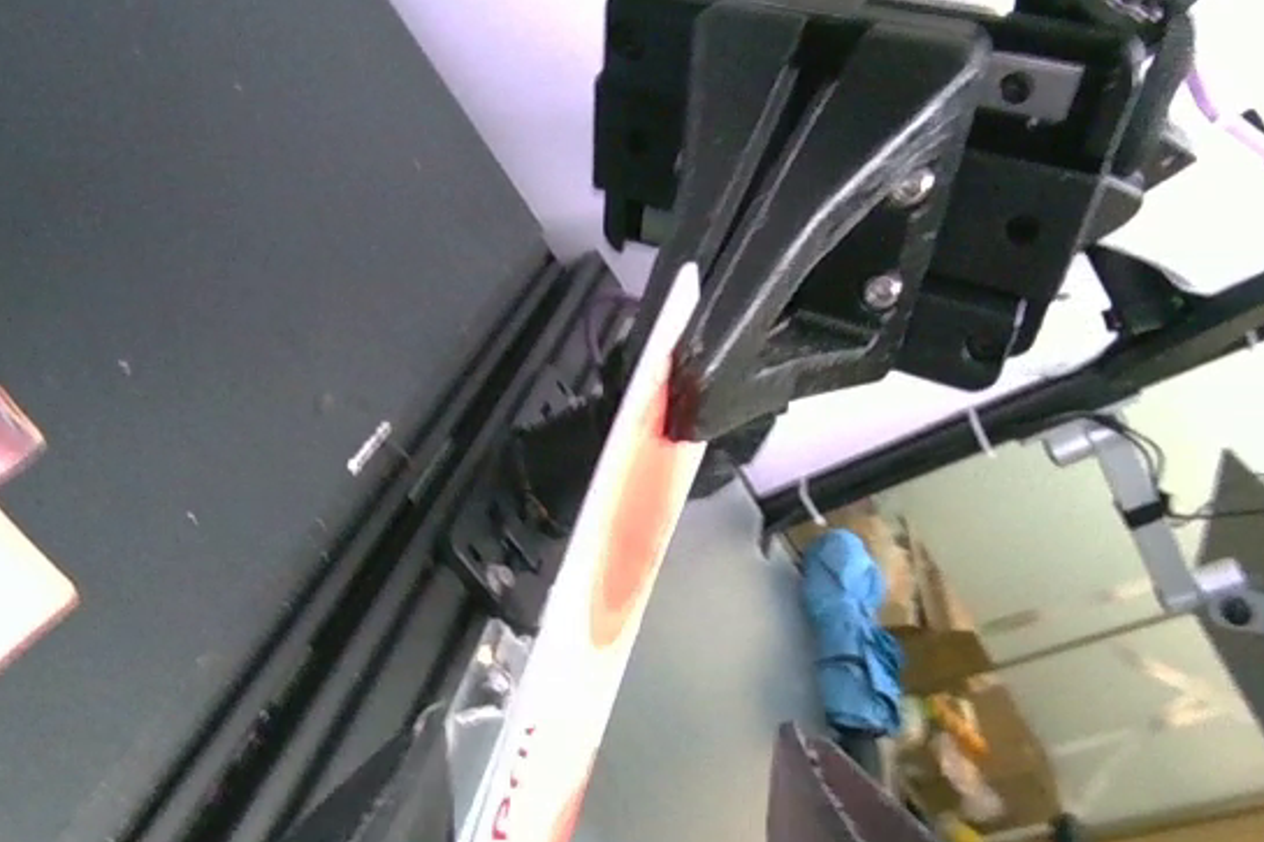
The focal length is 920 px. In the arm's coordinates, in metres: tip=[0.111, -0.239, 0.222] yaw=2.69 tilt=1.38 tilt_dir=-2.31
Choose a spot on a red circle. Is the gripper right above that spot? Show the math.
Red circle: pixel (638, 495)
Where the gripper would land: (487, 821)
Gap right in the picture ≈ 0.004 m
Gap up in the picture ≈ 0.043 m
Picture right, in the arm's axes = (cos(yaw), sin(yaw)) = (cos(2.69), sin(2.69)) = (-0.900, 0.436)
Picture up, in the arm's axes = (-sin(yaw), cos(yaw)) = (-0.436, -0.900)
Move = gap right * picture right + gap up * picture up = 0.004 * (-0.900, 0.436) + 0.043 * (-0.436, -0.900) = (-0.022, -0.037) m
New position = tip + move = (0.111, -0.239) + (-0.022, -0.037) = (0.089, -0.276) m
Distance to move = sqrt((-0.022)^2 + (-0.037)^2) = 0.043 m
Lined up (within 0.02 m)? 0.043 >= 0.02, so no
